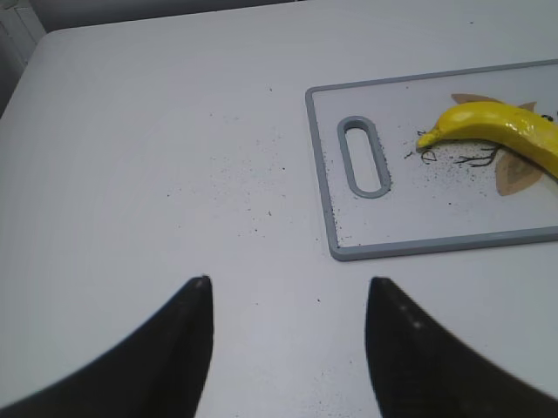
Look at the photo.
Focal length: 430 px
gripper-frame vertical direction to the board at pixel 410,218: down
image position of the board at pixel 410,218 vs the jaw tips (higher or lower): higher
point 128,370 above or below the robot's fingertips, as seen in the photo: below
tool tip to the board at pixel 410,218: 28.4 cm
